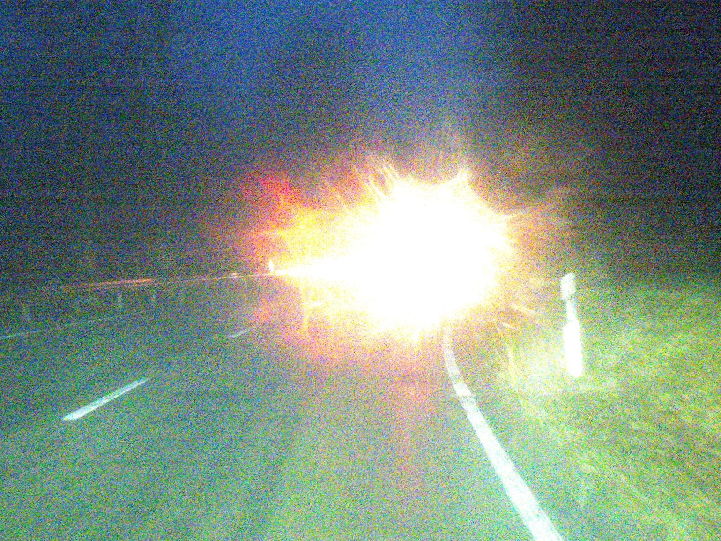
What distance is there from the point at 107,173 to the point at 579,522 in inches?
1536

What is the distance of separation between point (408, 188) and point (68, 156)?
1781 cm

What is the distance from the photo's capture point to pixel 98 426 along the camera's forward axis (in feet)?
44.0

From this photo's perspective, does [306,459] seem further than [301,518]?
Yes

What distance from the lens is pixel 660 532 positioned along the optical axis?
7.87 m

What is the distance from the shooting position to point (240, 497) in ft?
32.2

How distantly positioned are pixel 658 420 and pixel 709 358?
1.40 m

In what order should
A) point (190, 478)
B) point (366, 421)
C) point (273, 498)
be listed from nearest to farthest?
point (273, 498) < point (190, 478) < point (366, 421)

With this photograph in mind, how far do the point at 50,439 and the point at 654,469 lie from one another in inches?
195

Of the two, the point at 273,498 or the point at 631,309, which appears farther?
the point at 631,309

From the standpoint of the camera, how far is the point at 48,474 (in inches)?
424

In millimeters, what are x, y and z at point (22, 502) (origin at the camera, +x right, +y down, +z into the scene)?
(-1990, 1357, 9428)

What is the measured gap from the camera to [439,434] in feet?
43.2

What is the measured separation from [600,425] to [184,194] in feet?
162

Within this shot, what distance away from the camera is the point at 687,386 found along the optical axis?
13376mm

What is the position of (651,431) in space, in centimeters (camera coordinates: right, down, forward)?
(210, 115, 1159)

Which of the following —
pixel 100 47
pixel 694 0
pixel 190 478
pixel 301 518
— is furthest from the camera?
pixel 100 47

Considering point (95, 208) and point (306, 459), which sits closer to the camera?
point (306, 459)

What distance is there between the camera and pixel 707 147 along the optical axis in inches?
1401

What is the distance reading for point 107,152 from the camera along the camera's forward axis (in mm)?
46763

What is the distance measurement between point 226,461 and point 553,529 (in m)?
3.15

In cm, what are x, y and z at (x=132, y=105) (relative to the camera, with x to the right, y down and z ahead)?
(-680, -489, 4774)

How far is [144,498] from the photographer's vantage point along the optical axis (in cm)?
979
